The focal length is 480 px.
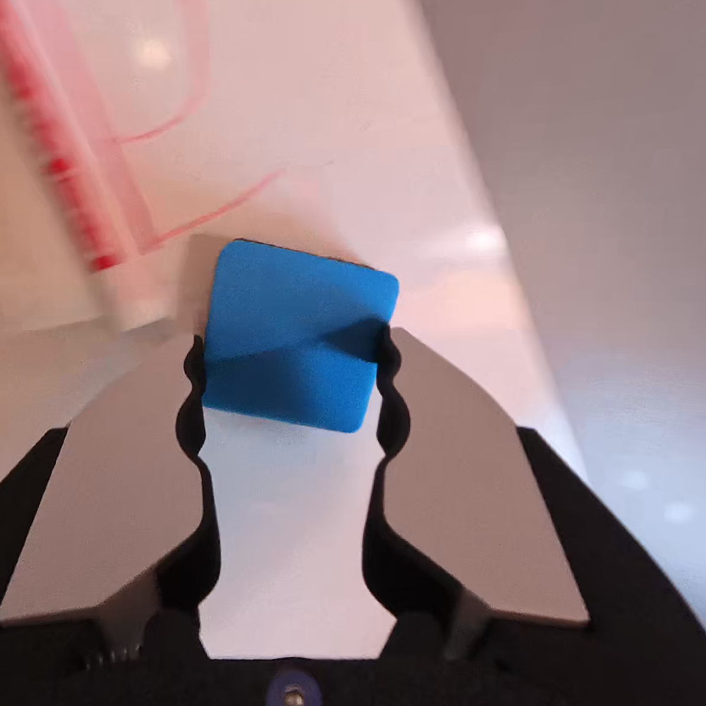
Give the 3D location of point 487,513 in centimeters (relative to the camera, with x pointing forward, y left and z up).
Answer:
(7.7, -2.0, -2.5)

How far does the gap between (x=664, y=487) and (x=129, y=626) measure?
206 mm

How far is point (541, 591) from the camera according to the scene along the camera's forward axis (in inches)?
2.63

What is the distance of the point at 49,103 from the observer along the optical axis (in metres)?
0.122

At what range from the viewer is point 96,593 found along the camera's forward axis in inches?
2.30

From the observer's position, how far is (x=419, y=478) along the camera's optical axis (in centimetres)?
8.3

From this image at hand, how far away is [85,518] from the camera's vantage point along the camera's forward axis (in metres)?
0.068

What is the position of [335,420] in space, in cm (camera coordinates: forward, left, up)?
(14.1, 0.6, -2.0)

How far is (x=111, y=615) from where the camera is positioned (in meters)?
0.057

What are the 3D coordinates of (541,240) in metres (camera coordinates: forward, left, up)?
(0.162, -0.058, 0.036)

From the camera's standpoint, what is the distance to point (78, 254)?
5.28 inches

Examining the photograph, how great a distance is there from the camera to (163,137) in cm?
13.0

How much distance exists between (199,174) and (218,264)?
0.030 meters

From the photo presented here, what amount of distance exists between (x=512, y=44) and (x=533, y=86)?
0.013m

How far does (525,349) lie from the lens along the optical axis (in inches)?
6.77

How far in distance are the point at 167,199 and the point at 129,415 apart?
0.074m
